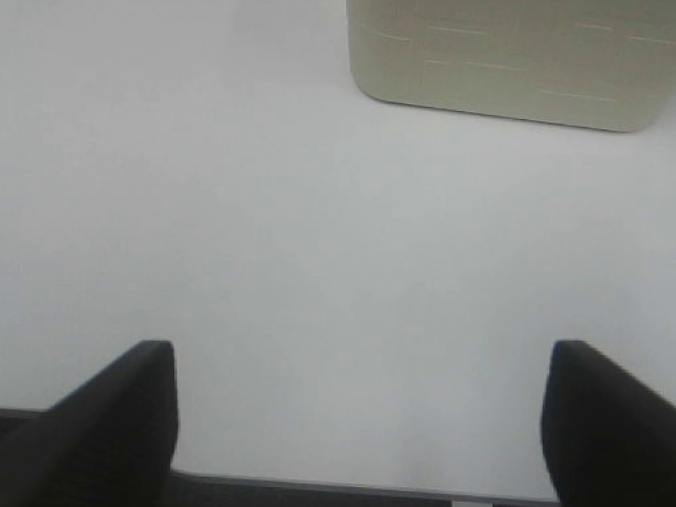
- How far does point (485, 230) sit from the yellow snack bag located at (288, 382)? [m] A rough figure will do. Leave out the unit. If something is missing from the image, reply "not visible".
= not visible
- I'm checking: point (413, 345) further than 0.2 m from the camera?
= yes
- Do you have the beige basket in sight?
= yes
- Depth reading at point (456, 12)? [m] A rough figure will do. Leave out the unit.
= 0.34
